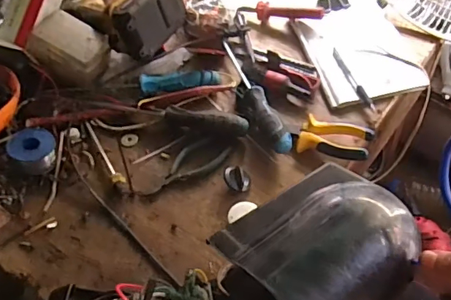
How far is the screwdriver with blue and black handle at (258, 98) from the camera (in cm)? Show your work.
Edge pixels: (222, 43), (290, 152)
Real size parallel to the image plane ≈ 18.2 cm
Apparent size = √((290 − 222)² + (152 − 43)²) = 128 px
Focal length ≈ 480 px
Depth = focal length × real size ÷ apparent size = 480 × 18.2 ÷ 128 = 68.2 cm
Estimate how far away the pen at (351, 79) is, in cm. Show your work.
Edge pixels: (332, 52), (375, 113)
Real size parallel to the image plane ≈ 10.9 cm
Apparent size = √((375 − 332)² + (113 − 52)²) = 75 px
Depth = focal length × real size ÷ apparent size = 480 × 10.9 ÷ 75 = 69.8 cm
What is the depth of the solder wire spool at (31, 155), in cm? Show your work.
Edge pixels: (5, 152), (56, 152)
Real size parallel to the image plane ≈ 6.5 cm
Apparent size = 56 − 5 = 51 px
Depth = focal length × real size ÷ apparent size = 480 × 6.5 ÷ 51 = 61.2 cm
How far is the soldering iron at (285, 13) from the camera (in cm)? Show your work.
Edge pixels: (236, 9), (322, 18)
Real size parallel to the image plane ≈ 13.9 cm
Apparent size = √((322 − 236)² + (18 − 9)²) = 86 px
Depth = focal length × real size ÷ apparent size = 480 × 13.9 ÷ 86 = 77.6 cm
